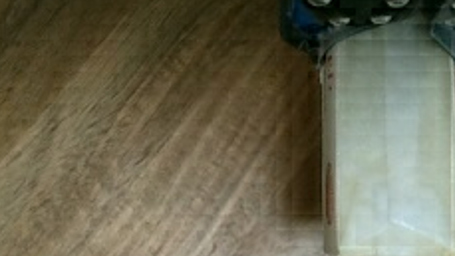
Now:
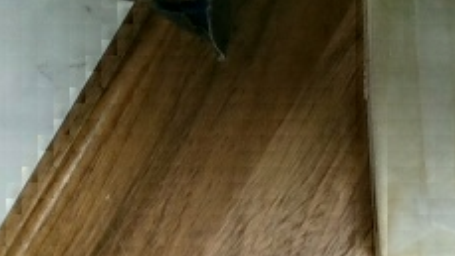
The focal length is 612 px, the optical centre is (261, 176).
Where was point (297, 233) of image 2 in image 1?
[102, 137]
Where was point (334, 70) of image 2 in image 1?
[156, 3]
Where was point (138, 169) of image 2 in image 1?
out of view
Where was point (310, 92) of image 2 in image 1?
[132, 18]
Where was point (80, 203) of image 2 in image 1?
out of view
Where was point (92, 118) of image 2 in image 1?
out of view
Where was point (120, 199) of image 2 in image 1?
out of view
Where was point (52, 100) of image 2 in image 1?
out of view
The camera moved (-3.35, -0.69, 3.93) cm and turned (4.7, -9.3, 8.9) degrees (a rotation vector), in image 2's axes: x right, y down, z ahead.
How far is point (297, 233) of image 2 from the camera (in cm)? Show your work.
Same point in image 1: (102, 137)
Lens distortion: small
Corrected for the turn = (102, 137) rotated by (-4.7, 9.3, -8.9) degrees = (204, 204)
Shift in x = 204 - 297 = -93 px
Pixels from centre = 204 - 261 = -57 px
Depth = (focal length × move right - pixels from centre × move ahead) / shift = (612 × (-3.35) - (-57) × 3.93) / (-93) = (-2050.2 - (-224.01)) / (-93) = -1826.19 / (-93) = 19.6 cm
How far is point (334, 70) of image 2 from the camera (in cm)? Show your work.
Same point in image 1: (156, 3)
Lens distortion: small
Corrected for the turn = (156, 3) rotated by (-4.7, 9.3, -8.9) degrees = (236, 68)
Shift in x = 236 - 334 = -98 px
Pixels from centre = 236 - 261 = -25 px
Depth = (focal length × move right - pixels from centre × move ahead) / shift = (612 × (-3.35) - (-25) × 3.93) / (-98) = (-2050.2 - (-98.25)) / (-98) = -1951.95 / (-98) = 19.9 cm
